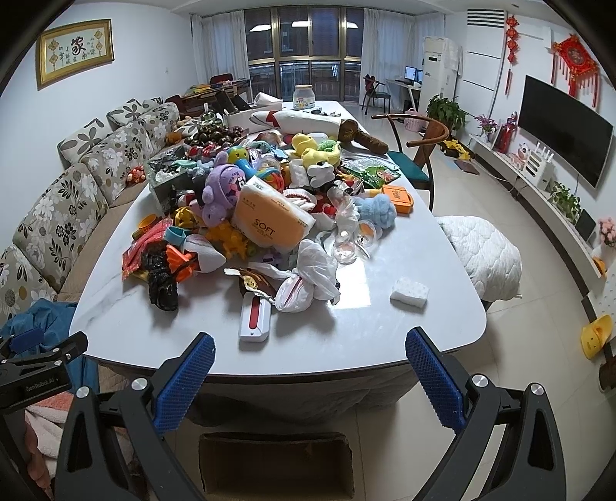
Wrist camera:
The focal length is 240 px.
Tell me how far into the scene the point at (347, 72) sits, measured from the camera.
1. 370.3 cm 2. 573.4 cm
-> 1
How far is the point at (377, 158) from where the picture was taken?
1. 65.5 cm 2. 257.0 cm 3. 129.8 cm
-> 1
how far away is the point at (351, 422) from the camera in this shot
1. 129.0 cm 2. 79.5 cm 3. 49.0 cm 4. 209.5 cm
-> 2
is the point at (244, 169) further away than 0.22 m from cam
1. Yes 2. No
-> 1
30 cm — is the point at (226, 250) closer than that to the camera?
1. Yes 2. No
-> 2
